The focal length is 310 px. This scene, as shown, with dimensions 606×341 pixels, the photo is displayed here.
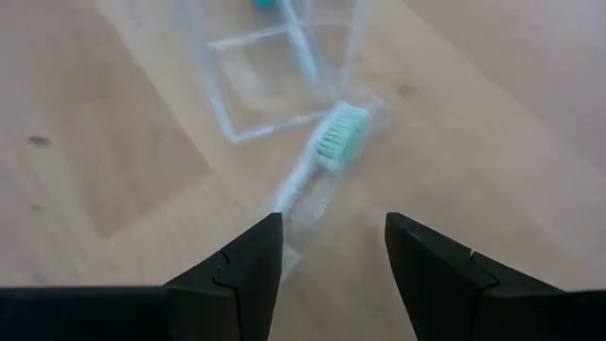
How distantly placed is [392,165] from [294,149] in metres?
0.044

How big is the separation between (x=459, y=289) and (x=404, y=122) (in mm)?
96

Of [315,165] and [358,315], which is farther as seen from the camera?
[315,165]

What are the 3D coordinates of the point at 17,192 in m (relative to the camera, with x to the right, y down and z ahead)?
(-0.118, 0.009, 0.125)

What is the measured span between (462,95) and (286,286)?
12.5 centimetres

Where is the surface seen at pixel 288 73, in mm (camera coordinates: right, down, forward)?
(-8, -50, 155)

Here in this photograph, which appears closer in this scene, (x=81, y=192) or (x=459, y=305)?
(x=459, y=305)

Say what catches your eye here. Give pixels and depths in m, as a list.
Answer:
- green-bristled toothbrush [317, 161]: 0.134 m

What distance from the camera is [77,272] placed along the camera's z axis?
0.371 feet

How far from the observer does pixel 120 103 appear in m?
0.145

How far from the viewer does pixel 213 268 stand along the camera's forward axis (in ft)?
0.211

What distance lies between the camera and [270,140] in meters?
0.139

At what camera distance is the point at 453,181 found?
133mm

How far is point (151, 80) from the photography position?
0.494 ft

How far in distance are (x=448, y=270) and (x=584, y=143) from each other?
131 millimetres

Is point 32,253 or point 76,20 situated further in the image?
point 76,20

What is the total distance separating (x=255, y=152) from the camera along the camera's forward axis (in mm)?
136

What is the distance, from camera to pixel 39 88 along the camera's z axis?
14.7 cm
